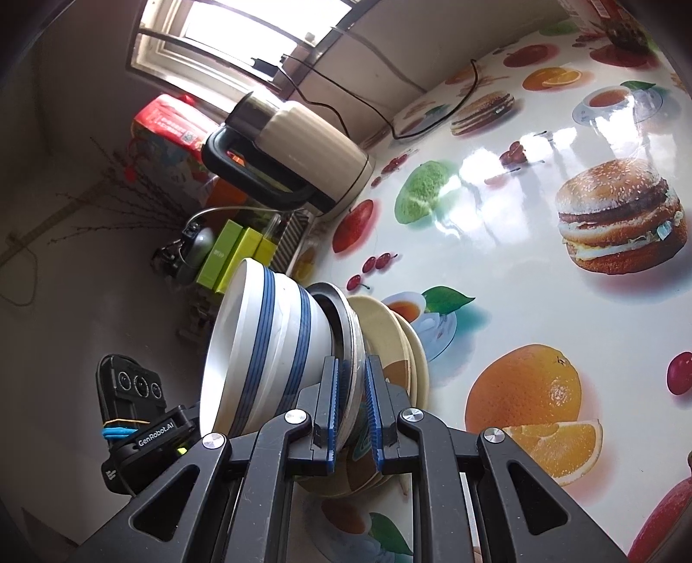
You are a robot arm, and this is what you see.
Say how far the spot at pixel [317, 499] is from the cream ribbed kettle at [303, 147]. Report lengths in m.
Best guess: 0.417 m.
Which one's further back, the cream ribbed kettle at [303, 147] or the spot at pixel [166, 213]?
The spot at pixel [166, 213] lies farther out.
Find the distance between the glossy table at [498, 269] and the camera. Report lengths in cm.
The camera is 14.8 cm from the glossy table at [498, 269].
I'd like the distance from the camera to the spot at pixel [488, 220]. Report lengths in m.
Close to 0.169 m.
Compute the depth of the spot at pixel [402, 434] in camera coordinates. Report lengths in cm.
Depth: 7.3 cm.
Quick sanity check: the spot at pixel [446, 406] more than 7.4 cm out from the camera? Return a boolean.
True
